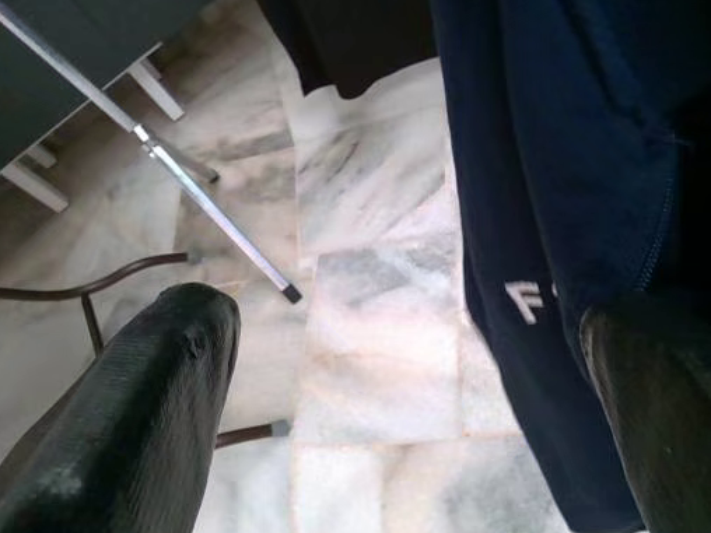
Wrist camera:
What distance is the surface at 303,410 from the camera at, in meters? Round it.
0.88 meters

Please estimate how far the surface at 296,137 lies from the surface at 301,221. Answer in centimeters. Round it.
24 centimeters

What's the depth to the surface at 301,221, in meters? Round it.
1.09 meters

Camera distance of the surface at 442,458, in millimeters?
757 millimeters

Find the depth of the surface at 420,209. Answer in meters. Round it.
0.99 meters

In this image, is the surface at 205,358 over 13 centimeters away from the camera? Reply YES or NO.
NO

